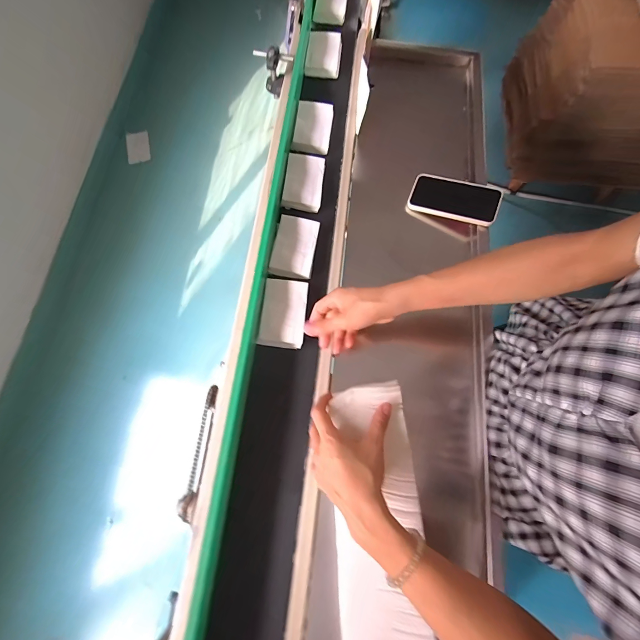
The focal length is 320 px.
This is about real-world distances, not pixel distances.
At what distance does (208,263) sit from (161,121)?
1202mm

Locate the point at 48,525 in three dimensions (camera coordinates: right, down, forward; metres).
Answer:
(-1.173, 0.886, 1.419)

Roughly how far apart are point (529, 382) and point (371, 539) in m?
0.231

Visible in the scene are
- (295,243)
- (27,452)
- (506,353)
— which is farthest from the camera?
(27,452)

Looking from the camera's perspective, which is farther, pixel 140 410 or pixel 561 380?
pixel 140 410

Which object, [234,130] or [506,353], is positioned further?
[234,130]

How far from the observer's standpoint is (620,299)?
0.255m

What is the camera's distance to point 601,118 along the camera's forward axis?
1.206 metres

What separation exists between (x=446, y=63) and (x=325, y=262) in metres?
0.559

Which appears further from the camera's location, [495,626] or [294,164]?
[294,164]

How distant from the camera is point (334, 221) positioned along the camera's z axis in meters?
0.603

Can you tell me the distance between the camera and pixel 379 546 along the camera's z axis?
318 mm

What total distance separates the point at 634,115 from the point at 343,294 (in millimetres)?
1552

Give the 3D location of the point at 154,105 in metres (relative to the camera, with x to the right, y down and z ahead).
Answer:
(-1.037, -1.350, 2.015)

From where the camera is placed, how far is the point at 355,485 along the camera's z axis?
0.344m

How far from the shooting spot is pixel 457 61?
706 mm

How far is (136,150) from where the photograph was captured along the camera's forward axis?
1.851 meters

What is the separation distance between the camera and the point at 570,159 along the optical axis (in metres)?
1.334

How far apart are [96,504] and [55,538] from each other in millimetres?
202

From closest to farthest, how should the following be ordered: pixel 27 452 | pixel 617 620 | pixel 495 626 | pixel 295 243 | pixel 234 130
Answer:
1. pixel 617 620
2. pixel 495 626
3. pixel 295 243
4. pixel 27 452
5. pixel 234 130

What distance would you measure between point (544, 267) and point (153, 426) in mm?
2231

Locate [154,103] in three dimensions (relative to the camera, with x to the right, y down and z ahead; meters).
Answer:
(-1.038, -1.354, 2.011)

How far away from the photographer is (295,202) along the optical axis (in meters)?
0.577
